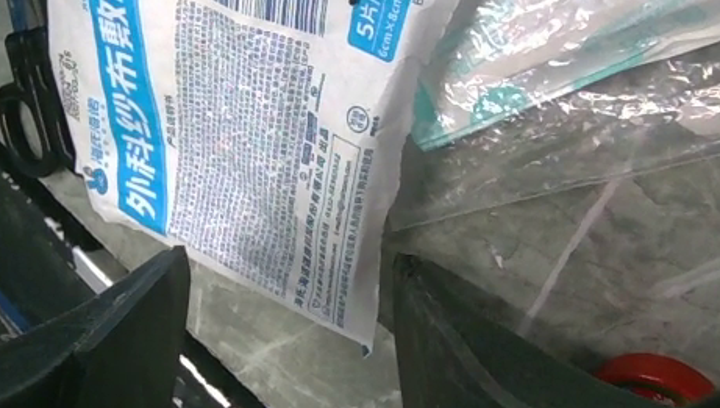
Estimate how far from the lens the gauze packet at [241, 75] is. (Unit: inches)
Approx. 5.5 inches.
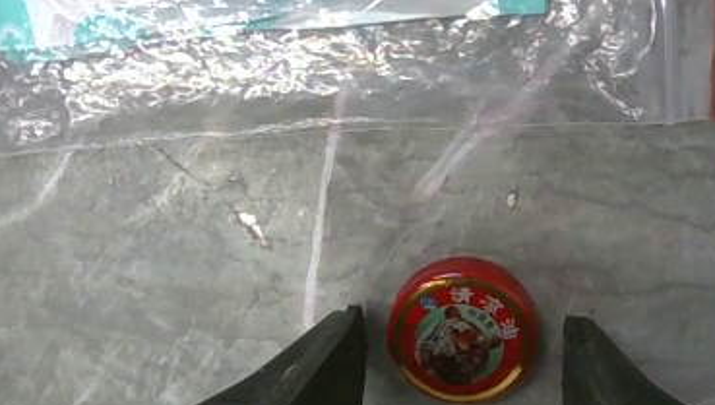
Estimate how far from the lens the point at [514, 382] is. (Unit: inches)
Approx. 5.7 inches.
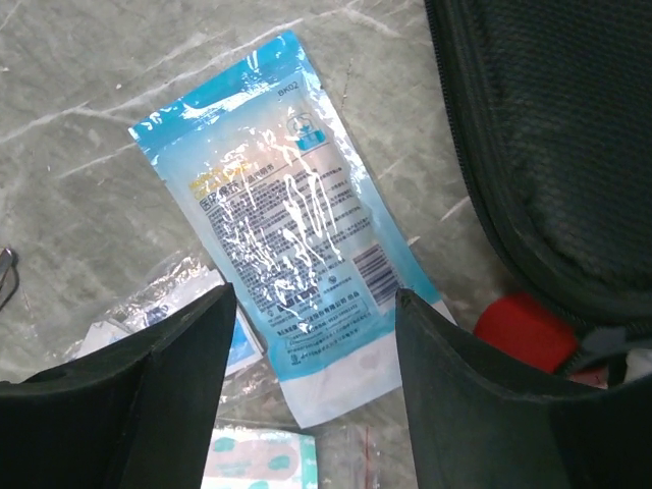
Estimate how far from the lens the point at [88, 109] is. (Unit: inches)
Approx. 9.0 inches.
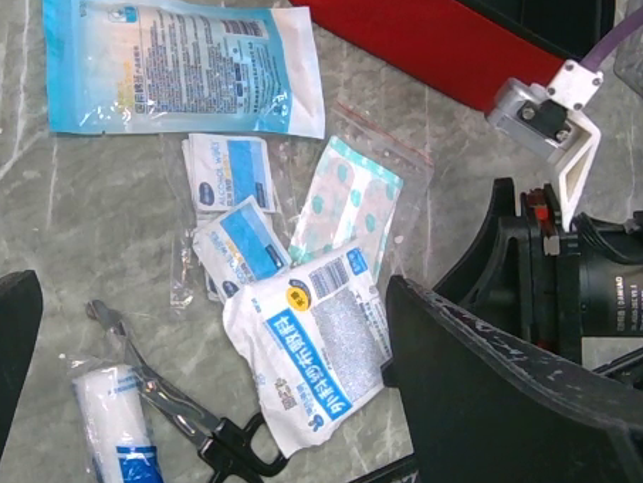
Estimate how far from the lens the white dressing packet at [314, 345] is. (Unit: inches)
Approx. 14.3 inches.
